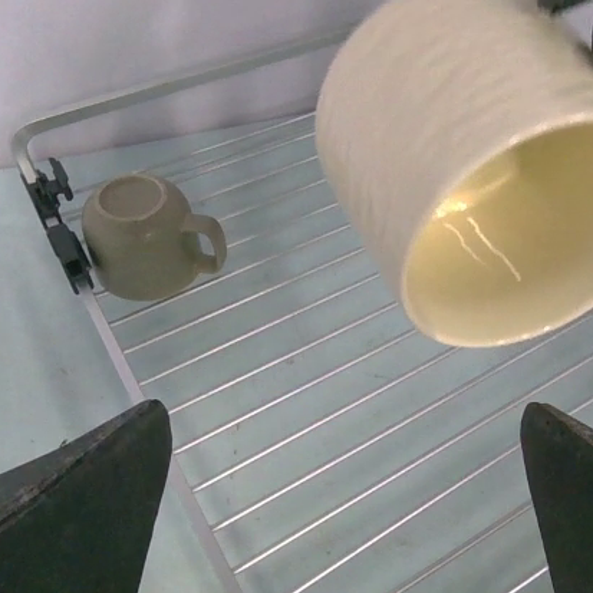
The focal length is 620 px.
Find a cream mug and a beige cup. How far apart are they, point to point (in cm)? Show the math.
Cream mug: pixel (491, 262), depth ≈ 22.8 cm
Beige cup: pixel (145, 229), depth ≈ 34.8 cm
Gap in the image plane ≈ 17.1 cm
Depth gap = 34.8 - 22.8 = 12.0 cm
Distance = √(gap in the image plane² + depth gap²) = √(17.1² + 12.0²) = 20.9 cm
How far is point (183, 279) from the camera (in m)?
0.382
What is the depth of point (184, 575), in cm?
32.9
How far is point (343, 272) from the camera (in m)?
0.454
